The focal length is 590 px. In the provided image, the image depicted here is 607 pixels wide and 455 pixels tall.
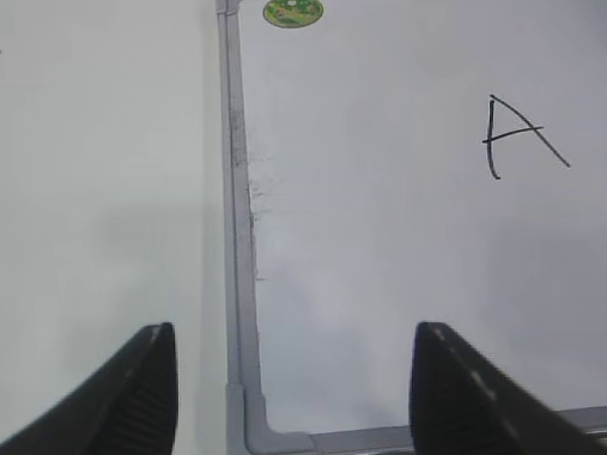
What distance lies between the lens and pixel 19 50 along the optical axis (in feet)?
1.699

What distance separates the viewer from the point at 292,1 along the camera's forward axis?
0.540 metres

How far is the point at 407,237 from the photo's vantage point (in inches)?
14.77

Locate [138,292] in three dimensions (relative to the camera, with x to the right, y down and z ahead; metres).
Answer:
(-0.101, 0.040, 0.360)

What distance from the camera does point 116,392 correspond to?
3.51 inches

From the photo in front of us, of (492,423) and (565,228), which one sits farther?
(565,228)

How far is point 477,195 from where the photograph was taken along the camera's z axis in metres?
0.394

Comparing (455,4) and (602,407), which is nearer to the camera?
(602,407)

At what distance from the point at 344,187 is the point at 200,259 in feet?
0.357

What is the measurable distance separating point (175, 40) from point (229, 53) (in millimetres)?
57

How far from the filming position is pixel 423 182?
40.3 cm

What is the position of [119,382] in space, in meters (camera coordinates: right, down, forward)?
(-0.029, 0.024, 0.092)

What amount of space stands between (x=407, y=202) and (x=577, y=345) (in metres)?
0.129

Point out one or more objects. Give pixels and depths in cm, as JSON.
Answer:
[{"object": "bare bench", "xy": [56, 182], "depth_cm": 41.9}]

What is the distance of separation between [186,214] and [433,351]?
1.017 feet

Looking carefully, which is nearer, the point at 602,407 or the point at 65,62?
the point at 602,407

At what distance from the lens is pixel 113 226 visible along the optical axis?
392 millimetres

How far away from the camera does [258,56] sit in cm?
49.3
